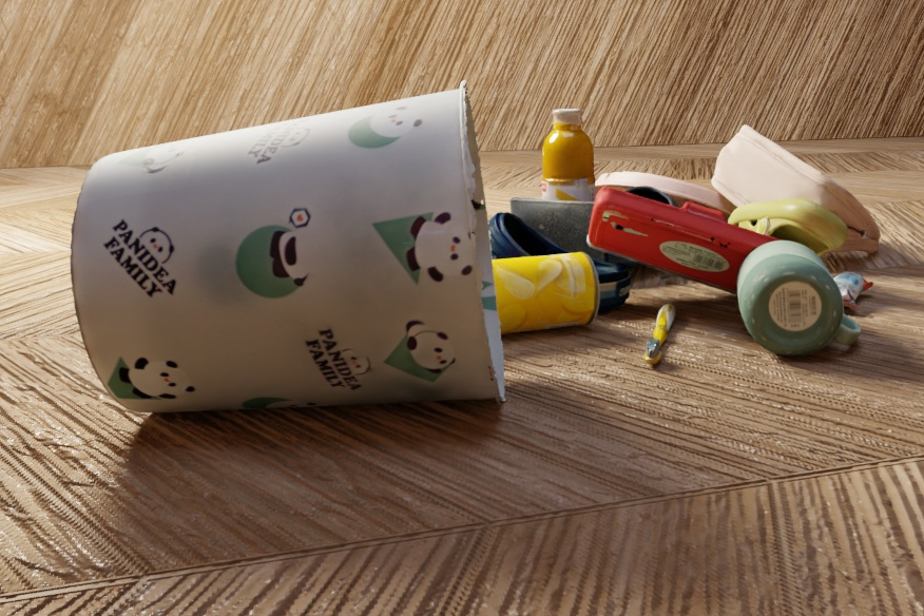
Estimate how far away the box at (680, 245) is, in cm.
95.2
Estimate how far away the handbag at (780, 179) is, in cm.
124.3
